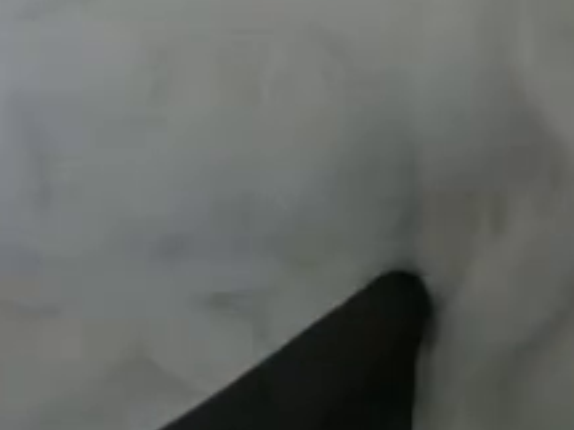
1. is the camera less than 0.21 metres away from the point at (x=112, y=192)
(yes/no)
Yes.
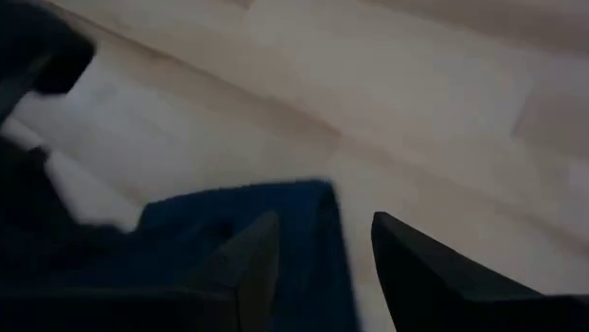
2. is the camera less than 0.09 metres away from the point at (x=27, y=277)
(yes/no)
No.
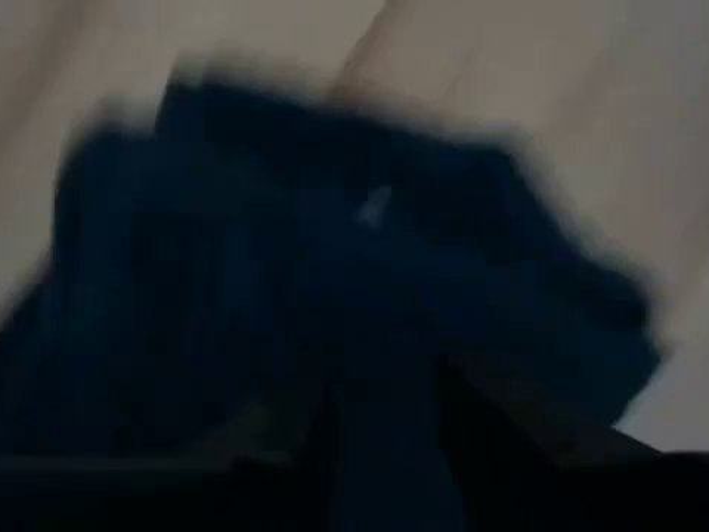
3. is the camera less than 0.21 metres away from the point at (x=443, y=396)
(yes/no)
Yes.
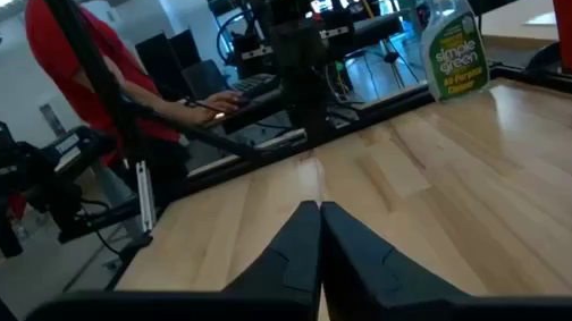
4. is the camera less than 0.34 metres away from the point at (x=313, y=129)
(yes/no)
No.
